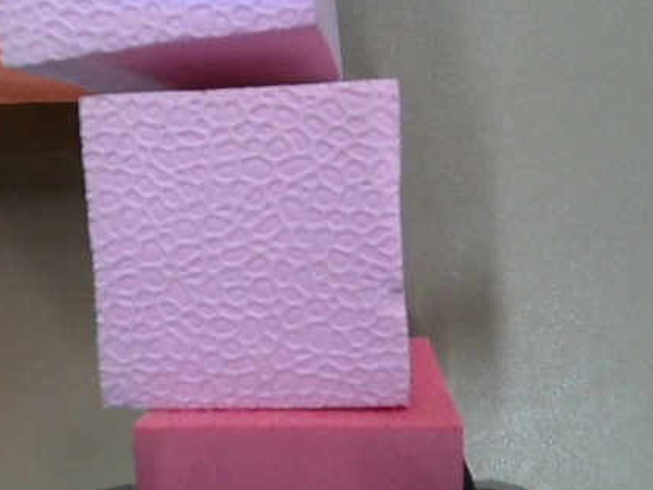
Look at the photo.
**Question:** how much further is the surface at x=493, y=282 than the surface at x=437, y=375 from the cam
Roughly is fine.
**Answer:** About 3 cm

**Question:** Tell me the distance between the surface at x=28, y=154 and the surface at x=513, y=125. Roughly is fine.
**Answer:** About 14 cm

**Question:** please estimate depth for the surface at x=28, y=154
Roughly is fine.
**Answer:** About 18 cm

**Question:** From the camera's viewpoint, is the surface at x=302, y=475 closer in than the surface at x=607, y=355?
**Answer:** Yes

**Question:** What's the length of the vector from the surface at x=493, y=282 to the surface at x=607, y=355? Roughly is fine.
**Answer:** About 4 cm

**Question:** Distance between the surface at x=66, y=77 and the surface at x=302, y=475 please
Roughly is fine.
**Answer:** About 9 cm

